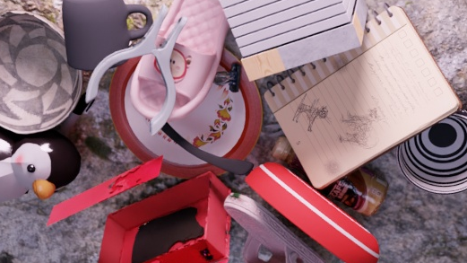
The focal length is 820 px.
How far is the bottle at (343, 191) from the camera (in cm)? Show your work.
Endpoints: (273, 145), (383, 202)
Physical span ≈ 17.4 cm
Apparent span = sqrt((383 - 273)^2 + (202 - 145)^2) = 124 px
Depth = focal length * physical span / apparent span = 820 * 17.4 / 124 = 115.1 cm
